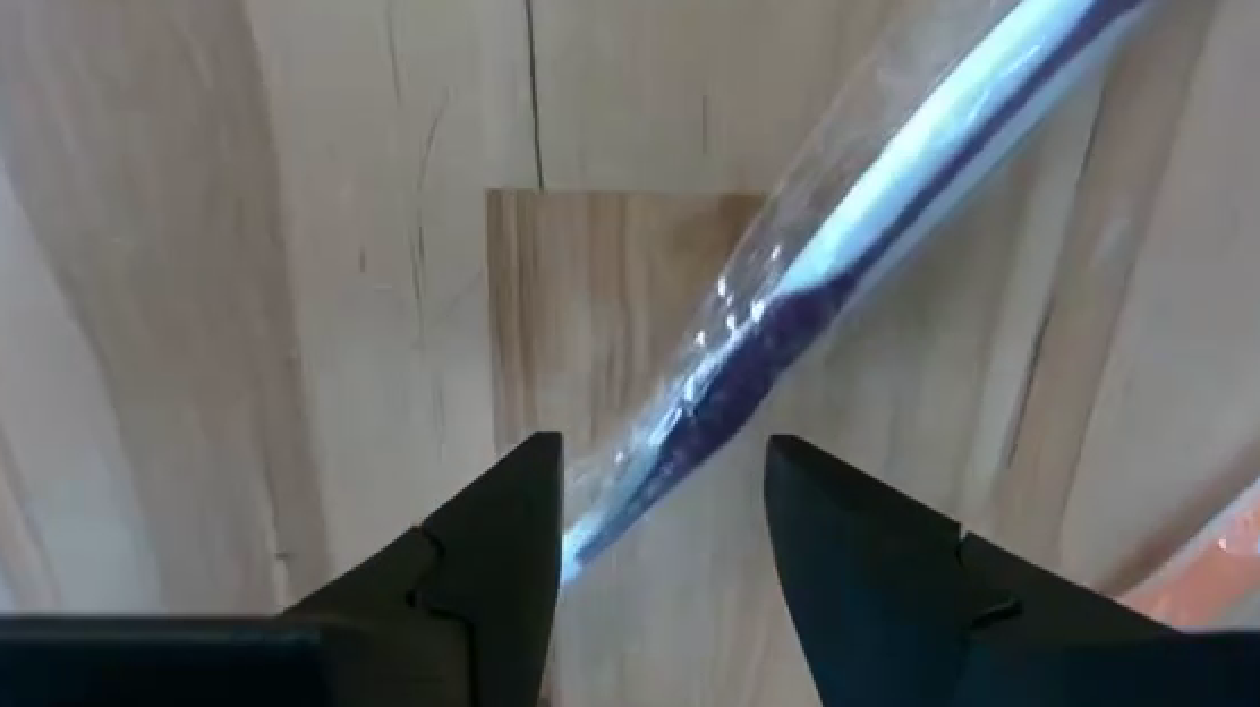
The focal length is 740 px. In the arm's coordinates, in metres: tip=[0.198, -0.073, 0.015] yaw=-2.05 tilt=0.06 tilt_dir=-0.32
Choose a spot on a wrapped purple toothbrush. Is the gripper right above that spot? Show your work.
Wrapped purple toothbrush: at (862, 186)
Spot straight below the gripper: (659, 451)
Offset right in the picture ≈ 0.028 m
Offset up in the picture ≈ 0.042 m
Picture right, in the arm's axes = (cos(yaw), sin(yaw)) = (cos(-2.05), sin(-2.05)) = (-0.461, -0.887)
Picture up, in the arm's axes = (-sin(yaw), cos(yaw)) = (0.887, -0.461)
Move = offset right × picture right + offset up × picture up = 0.028 × (-0.461, -0.887) + 0.042 × (0.887, -0.461) = (0.024, -0.044) m
Goal = tip + move = (0.198, -0.073) + (0.024, -0.044) = (0.222, -0.117) m
Length of the move = √(0.024² + (-0.044)²) = 0.050 m
Lined up (within 0.02 m)? 0.050 ≥ 0.02, so no
